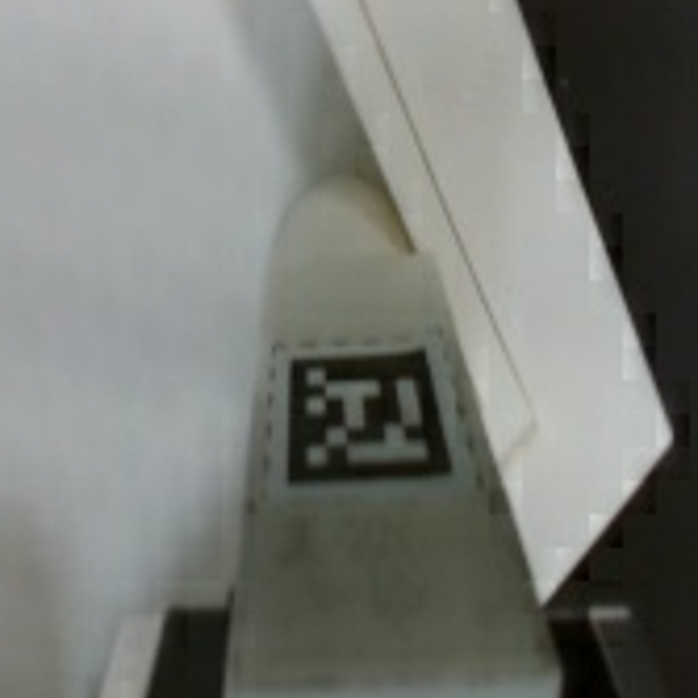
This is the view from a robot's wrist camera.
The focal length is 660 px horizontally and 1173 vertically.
Q1. Where along the depth axis is the surface at (516, 641), counting from the camera?
1) 3.3 cm 2) 6.2 cm
A1. 2)

Q2. How far away does the surface at (645, 486) sit from the point where this was shot?
1) 16.9 cm 2) 9.4 cm
A2. 1)

Q3. The surface at (98, 394) and the surface at (365, 282): which of them is farther from the lens?
1) the surface at (365, 282) 2) the surface at (98, 394)
A3. 2)

Q4. In this photo, does the surface at (223, 206) lie less than 8 cm from the point the shot was taken from?
1) No 2) Yes
A4. 1)

